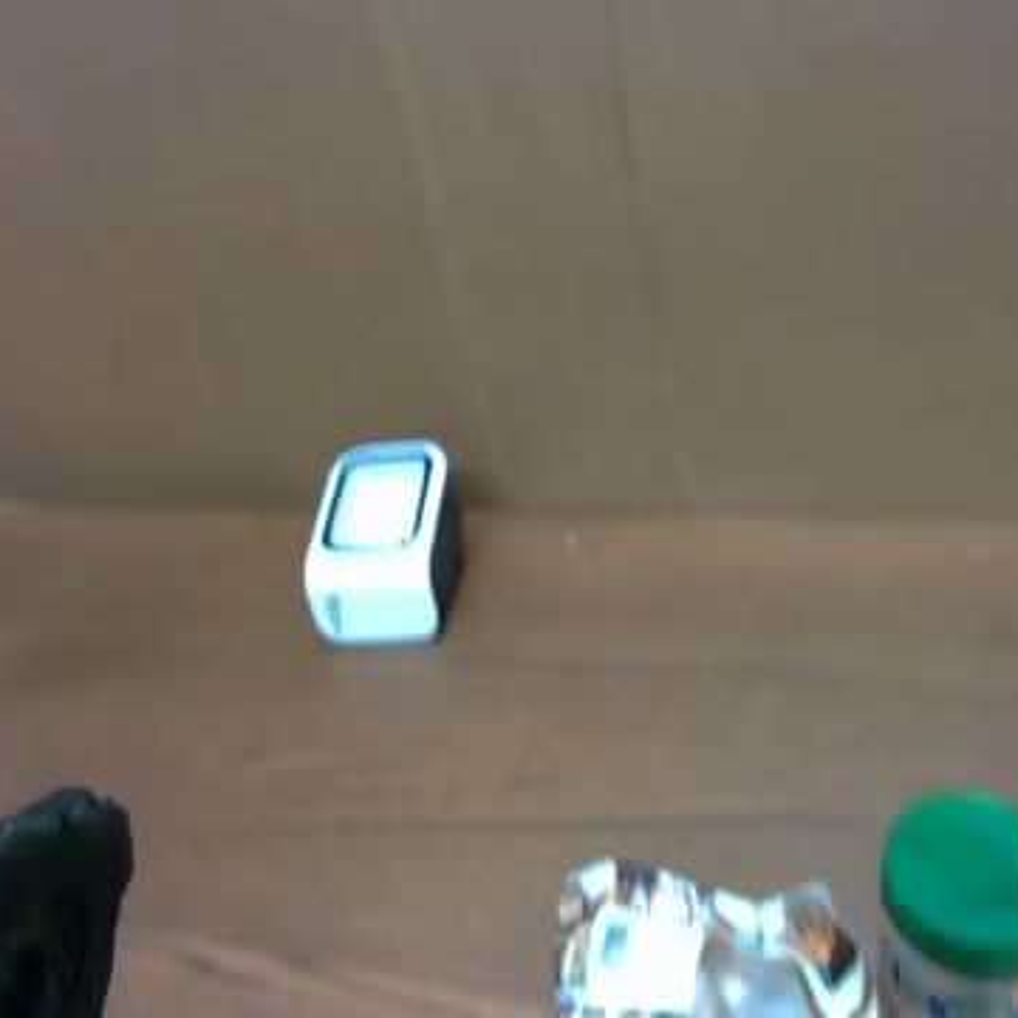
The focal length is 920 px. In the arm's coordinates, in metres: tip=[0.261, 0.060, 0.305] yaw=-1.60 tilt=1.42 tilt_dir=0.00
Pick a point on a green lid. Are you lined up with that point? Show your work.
Green lid: pixel (954, 903)
Spot straight below the gripper: below the picture
Error right in the picture ~ 0.090 m
Error up in the picture ~ 0.135 m
Picture right, in the arm's axes = (cos(yaw), sin(yaw)) = (cos(-1.60), sin(-1.60)) = (-0.029, -1.000)
Picture up, in the arm's axes = (-sin(yaw), cos(yaw)) = (1.000, -0.029)
Move = error right * picture right + error up * picture up = 0.090 * (-0.029, -1.000) + 0.135 * (1.000, -0.029) = (0.132, -0.094) m
New position = tip + move = (0.261, 0.060) + (0.132, -0.094) = (0.393, -0.034) m
Distance to move = sqrt(0.132**2 + (-0.094)**2) = 0.162 m
Lined up (within 0.02 m)? 0.162 >= 0.02, so no
